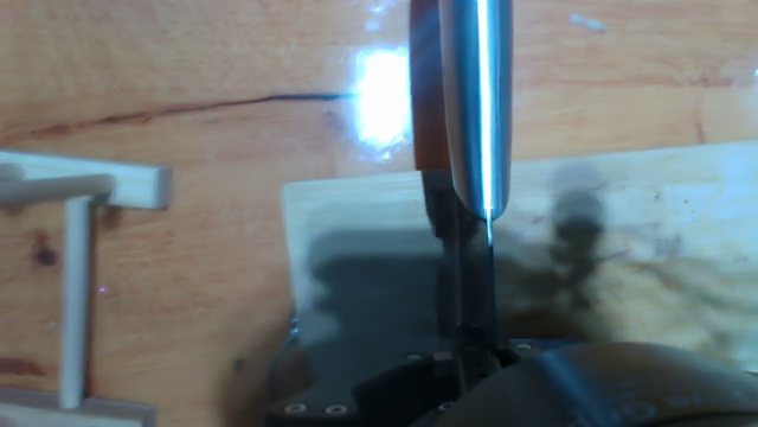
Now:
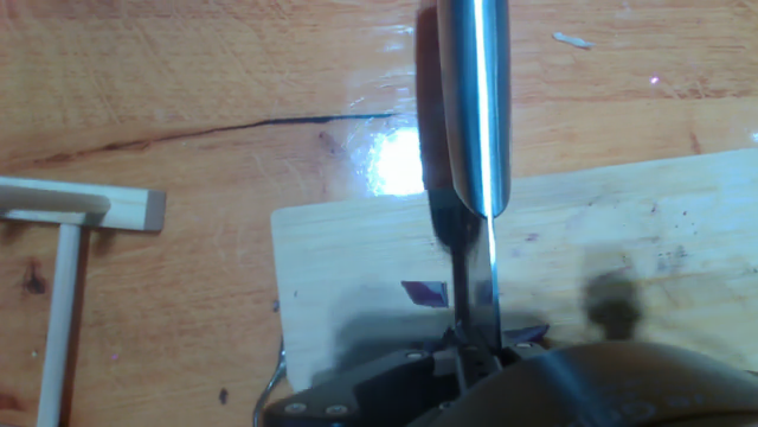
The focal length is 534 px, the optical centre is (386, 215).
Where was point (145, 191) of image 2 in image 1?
[152, 170]
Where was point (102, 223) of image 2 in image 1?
[110, 201]
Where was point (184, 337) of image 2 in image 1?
[197, 309]
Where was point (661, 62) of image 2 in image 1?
[673, 47]
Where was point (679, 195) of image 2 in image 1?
[680, 183]
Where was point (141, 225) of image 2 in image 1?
[150, 204]
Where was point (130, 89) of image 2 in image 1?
[129, 58]
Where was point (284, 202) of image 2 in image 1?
[292, 179]
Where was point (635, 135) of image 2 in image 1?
[643, 119]
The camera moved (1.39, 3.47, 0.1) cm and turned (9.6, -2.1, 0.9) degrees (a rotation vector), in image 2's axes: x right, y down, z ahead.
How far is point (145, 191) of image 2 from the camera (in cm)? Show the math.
In image 1: (152, 170)
Lens distortion: small
Without the rotation = (152, 170) rotated by (-9.6, 2.1, -0.9) degrees = (175, 263)
Shift in y = 263 - 191 = 72 px
Pixels from centre = 263 - 215 = 48 px
Depth = (focal length * move down - pixels from centre * move ahead) / shift = (534 * 3.47 - 48 * 0.1) / 72 = (1852.98 - 4.8) / 72 = 1848.18 / 72 = 25.7 cm
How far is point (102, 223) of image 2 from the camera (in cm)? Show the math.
In image 1: (110, 201)
Lens distortion: small
Without the rotation = (110, 201) rotated by (-9.6, 2.1, -0.9) degrees = (132, 295)
Shift in y = 295 - 223 = 72 px
Pixels from centre = 295 - 215 = 80 px
Depth = (focal length * move down - pixels from centre * move ahead) / shift = (534 * 3.47 - 80 * 0.1) / 72 = (1852.98 - 8) / 72 = 1844.98 / 72 = 25.6 cm
